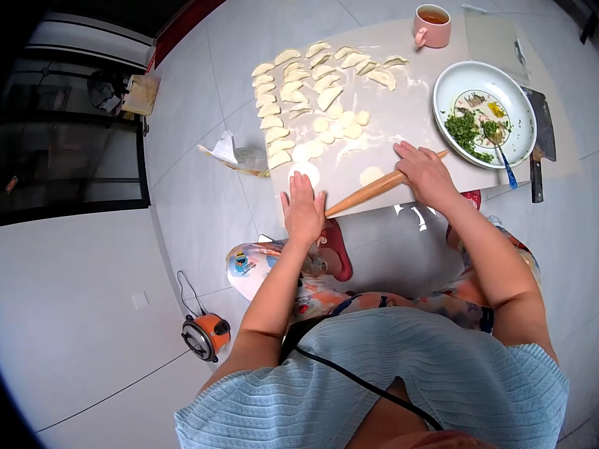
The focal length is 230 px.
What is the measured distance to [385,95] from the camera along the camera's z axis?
438mm

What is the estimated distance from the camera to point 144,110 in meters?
1.210

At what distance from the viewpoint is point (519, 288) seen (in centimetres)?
20.4

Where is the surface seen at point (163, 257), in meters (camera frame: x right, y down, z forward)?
(-0.909, 0.211, 1.337)

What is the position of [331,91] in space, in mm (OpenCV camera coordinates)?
(66, -311, 474)

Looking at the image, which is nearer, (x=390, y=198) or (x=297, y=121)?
(x=390, y=198)

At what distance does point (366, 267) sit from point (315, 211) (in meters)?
0.463

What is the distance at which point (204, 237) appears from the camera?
118.4cm

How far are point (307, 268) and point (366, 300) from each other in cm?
20.6

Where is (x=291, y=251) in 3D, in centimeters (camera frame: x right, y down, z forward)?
(-1.5, 5.3, 44.8)

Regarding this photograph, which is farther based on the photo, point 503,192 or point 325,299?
point 503,192

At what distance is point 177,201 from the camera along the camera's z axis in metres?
1.263

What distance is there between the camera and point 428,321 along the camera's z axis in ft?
0.895

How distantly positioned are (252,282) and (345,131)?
382 millimetres

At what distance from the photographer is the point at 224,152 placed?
0.705 m

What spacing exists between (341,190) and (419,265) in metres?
0.484

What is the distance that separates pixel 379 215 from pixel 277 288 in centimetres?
54.5

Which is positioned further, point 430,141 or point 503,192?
point 503,192

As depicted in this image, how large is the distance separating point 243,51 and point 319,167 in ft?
3.487

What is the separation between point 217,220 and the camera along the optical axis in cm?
111.8

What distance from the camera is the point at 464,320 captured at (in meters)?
0.339
